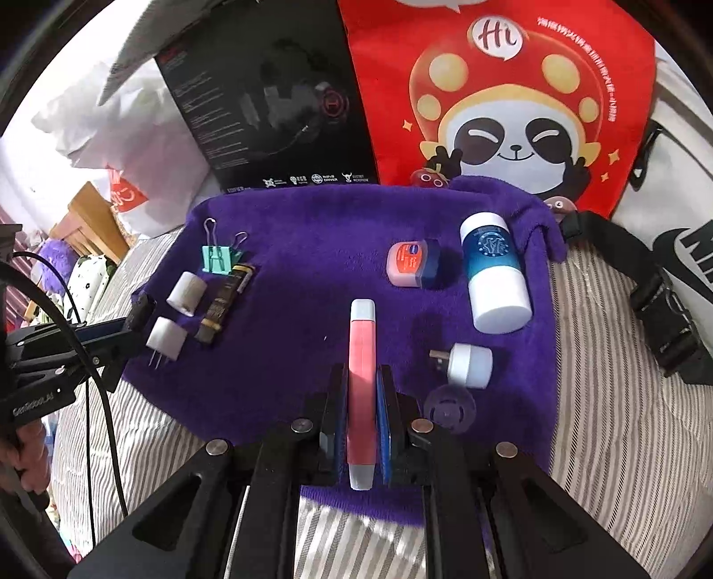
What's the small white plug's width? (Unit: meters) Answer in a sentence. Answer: The real-world width of the small white plug is close to 0.022 metres.
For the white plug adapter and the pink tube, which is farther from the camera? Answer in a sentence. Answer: Of the pair the white plug adapter and the pink tube, the one farther out is the white plug adapter.
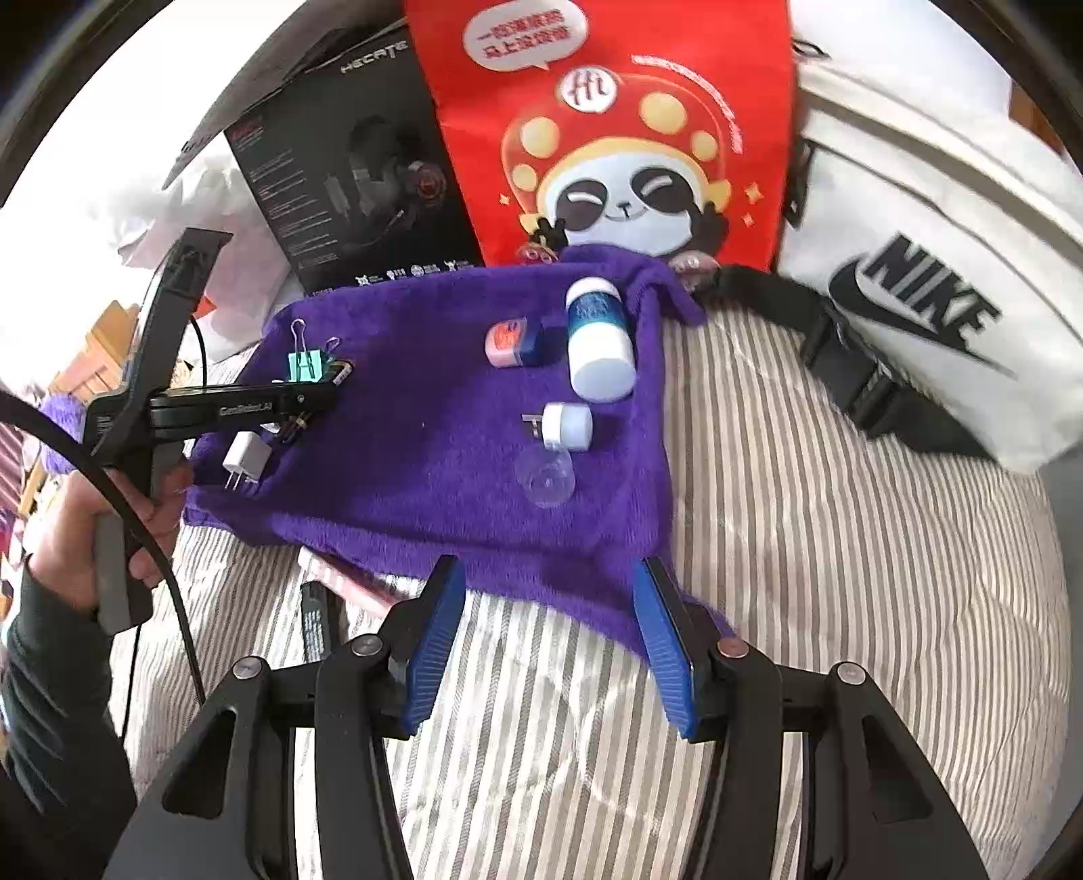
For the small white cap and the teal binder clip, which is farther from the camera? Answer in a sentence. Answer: Of the pair the small white cap and the teal binder clip, the one farther out is the teal binder clip.
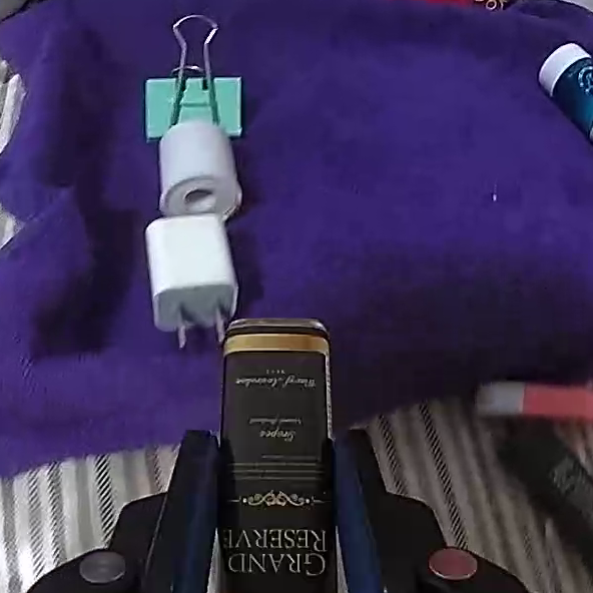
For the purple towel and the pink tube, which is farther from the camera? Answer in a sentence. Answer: Of the pair the purple towel and the pink tube, the one farther out is the purple towel.
